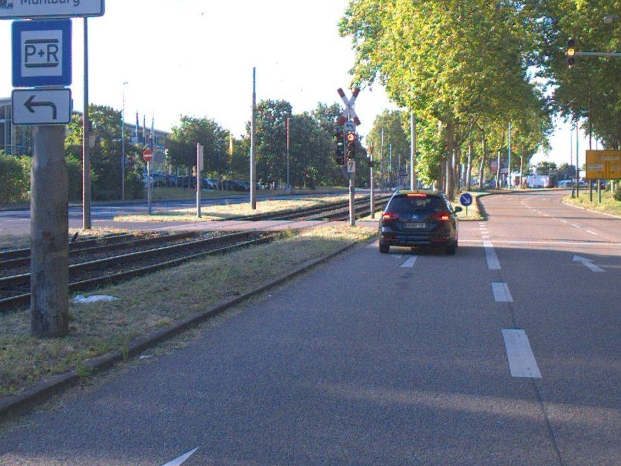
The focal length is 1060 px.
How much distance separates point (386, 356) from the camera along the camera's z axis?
982cm

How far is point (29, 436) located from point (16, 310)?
7.22 metres

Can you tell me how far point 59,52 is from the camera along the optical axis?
974 centimetres

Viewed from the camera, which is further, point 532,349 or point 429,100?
point 429,100

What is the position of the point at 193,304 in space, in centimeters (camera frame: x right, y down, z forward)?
(-138, 80, 1264)

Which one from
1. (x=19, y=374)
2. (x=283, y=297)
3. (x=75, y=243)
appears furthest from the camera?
(x=75, y=243)

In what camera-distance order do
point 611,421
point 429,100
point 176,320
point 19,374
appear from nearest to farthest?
1. point 611,421
2. point 19,374
3. point 176,320
4. point 429,100

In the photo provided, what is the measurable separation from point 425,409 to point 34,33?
671cm

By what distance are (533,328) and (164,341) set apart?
4.21 m

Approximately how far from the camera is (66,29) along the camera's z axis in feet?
38.6

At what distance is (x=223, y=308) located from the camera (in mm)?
12814

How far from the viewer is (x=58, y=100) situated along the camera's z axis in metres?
9.73

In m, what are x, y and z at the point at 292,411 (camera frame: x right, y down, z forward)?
(-0.13, 1.17, 7.39)

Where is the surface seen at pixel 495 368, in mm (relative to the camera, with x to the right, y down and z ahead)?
(1603, 1110, 9216)

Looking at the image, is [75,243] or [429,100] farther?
[429,100]

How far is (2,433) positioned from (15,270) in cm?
1518

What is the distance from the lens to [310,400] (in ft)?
25.4

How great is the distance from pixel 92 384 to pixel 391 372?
252cm

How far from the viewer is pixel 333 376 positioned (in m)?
8.77

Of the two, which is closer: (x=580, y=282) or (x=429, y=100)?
(x=580, y=282)

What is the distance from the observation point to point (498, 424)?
7.04 meters

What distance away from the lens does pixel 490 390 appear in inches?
321

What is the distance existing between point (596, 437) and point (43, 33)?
769 centimetres
